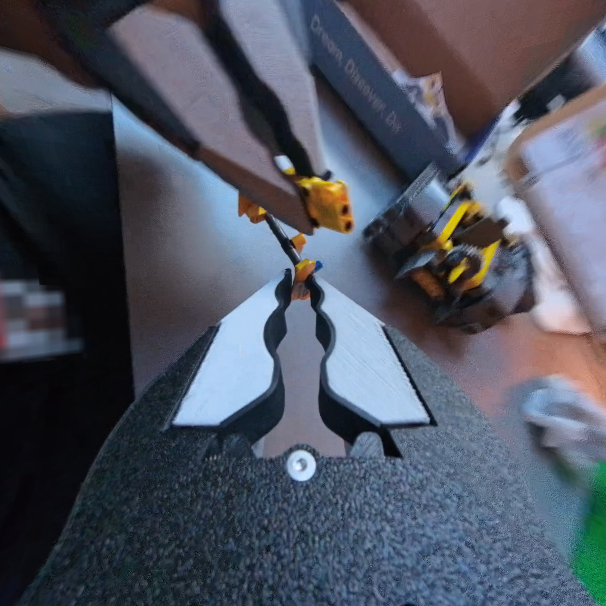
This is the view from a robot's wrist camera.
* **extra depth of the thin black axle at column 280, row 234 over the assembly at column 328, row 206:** 2.8 centimeters.
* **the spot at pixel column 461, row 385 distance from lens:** 26.6 centimeters.
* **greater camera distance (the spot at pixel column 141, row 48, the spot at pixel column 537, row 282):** The spot at pixel column 537, row 282.
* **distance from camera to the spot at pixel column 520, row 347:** 33.7 centimeters.
